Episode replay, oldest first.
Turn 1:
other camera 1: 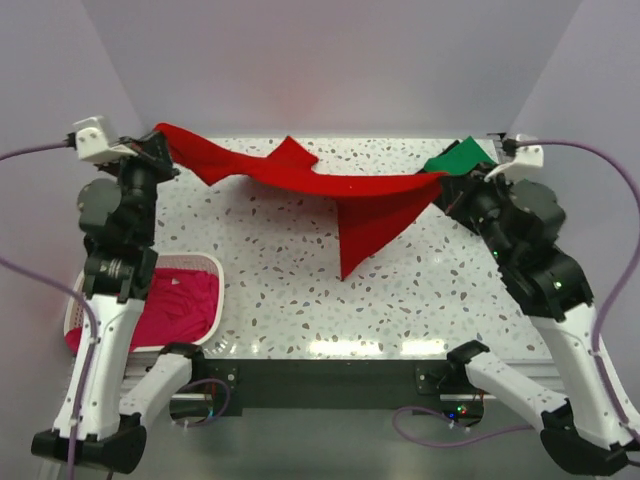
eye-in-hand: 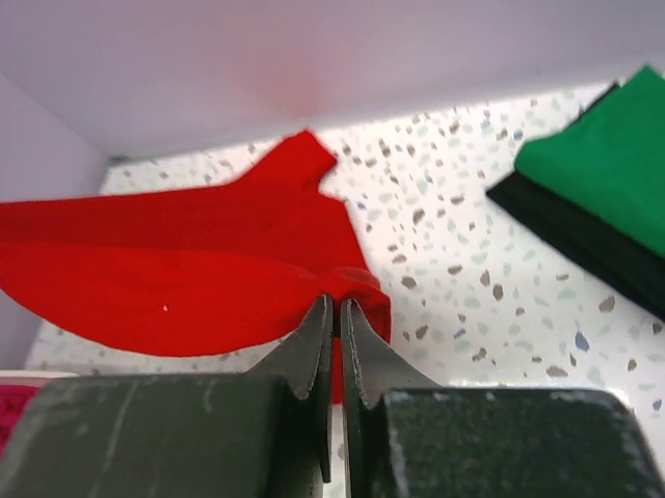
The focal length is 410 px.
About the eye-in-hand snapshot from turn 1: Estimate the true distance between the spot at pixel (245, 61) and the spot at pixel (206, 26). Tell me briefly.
7.5 centimeters or so.
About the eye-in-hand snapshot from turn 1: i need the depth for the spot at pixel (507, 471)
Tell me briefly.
The camera is 2.9 centimeters from the spot at pixel (507, 471).
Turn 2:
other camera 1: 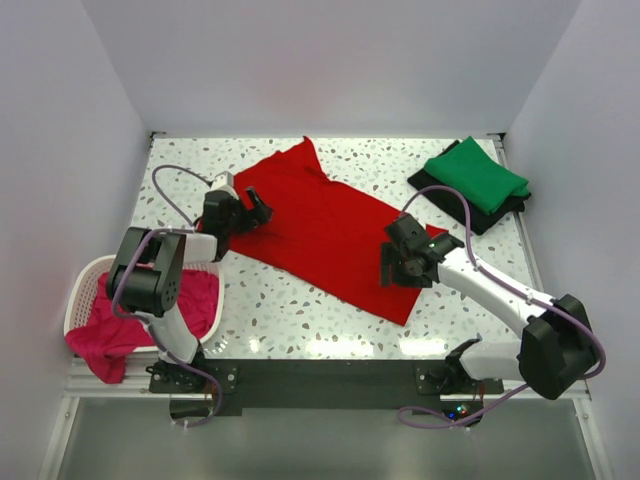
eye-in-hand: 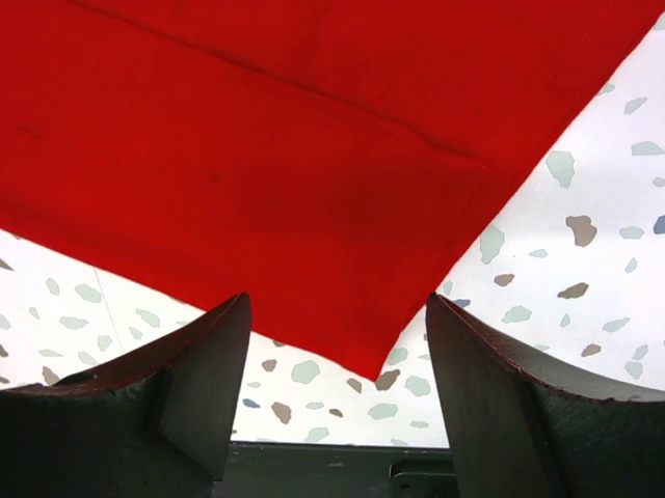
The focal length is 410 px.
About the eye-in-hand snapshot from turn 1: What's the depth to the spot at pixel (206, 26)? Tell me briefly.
60.4 centimeters.
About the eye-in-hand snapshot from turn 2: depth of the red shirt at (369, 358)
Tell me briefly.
Roughly 23.8 centimeters from the viewpoint.
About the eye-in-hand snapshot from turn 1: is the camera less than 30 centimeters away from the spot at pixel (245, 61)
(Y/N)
N
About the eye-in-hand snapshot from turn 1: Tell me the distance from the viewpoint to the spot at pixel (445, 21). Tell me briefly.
That's 55.7 centimeters.
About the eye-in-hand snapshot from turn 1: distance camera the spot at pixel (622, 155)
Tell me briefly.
Close to 42.6 centimeters.
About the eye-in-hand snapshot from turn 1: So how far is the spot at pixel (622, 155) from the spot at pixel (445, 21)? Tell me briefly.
They're about 29.6 centimeters apart.
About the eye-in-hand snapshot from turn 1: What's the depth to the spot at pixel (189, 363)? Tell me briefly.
Looks like 61.1 centimeters.
